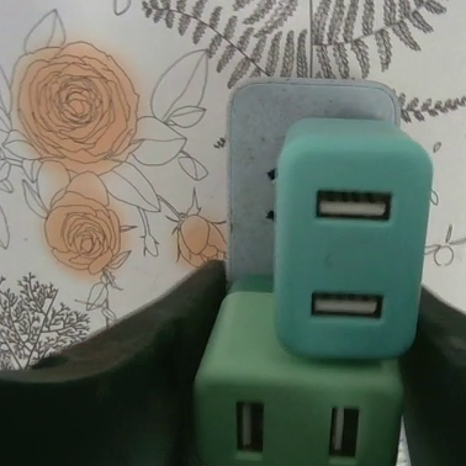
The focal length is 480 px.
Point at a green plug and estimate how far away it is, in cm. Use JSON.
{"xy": [298, 402], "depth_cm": 9.0}
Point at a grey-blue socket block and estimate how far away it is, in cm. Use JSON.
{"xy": [268, 149], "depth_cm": 12.4}
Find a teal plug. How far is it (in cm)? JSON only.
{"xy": [354, 254], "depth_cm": 8.2}
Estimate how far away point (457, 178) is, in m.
0.152
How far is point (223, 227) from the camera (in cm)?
15.9
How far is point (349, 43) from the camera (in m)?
0.142
